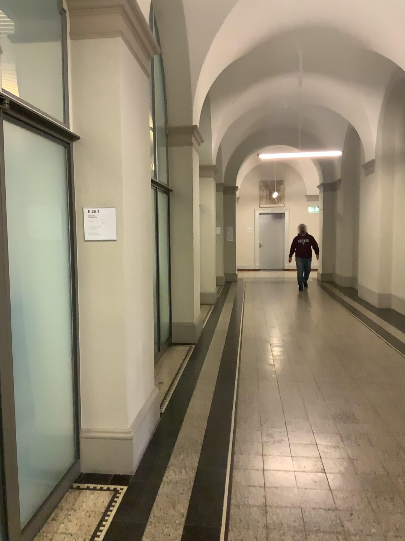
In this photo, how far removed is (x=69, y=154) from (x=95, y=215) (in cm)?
44

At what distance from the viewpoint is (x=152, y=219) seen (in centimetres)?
358

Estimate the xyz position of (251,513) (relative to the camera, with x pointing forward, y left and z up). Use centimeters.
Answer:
(252, -28, -140)

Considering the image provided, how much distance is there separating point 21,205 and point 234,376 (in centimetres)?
328

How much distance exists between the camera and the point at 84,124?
2854 mm

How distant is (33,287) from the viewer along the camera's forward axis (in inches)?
97.4

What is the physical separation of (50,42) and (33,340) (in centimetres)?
163

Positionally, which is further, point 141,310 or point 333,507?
point 141,310

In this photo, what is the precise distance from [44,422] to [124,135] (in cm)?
179

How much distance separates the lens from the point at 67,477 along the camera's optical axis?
2.79 metres

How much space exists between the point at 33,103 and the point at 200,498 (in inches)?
102

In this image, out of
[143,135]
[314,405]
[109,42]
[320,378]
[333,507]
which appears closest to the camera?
[333,507]

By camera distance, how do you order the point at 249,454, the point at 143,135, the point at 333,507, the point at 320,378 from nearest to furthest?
the point at 333,507 → the point at 249,454 → the point at 143,135 → the point at 320,378

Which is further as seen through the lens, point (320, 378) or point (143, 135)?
point (320, 378)

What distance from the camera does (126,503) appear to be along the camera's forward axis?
264 cm

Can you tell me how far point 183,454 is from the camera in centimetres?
319

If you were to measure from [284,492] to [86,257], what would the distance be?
190 cm

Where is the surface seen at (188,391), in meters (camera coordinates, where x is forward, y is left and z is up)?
(4.44, 0.14, -1.25)

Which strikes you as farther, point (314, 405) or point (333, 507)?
point (314, 405)

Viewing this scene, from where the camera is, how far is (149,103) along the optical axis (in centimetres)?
352

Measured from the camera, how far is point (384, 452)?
3.22 meters

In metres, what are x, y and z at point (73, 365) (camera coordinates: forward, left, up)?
(2.97, 0.84, -0.67)

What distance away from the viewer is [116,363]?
294cm
